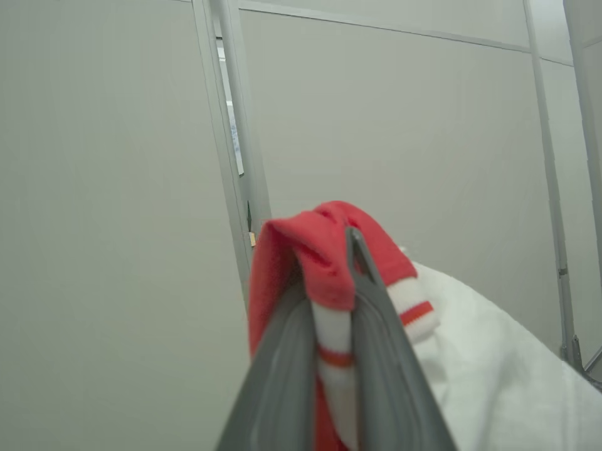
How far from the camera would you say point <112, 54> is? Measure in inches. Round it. 18 inches
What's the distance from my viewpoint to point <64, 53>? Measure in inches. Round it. 17 inches
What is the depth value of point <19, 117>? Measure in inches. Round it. 17 inches
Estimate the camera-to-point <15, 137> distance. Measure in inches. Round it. 17 inches
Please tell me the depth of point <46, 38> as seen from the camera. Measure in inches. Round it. 17 inches
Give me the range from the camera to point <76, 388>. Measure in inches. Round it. 18 inches
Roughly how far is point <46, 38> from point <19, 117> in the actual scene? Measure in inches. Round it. 4 inches
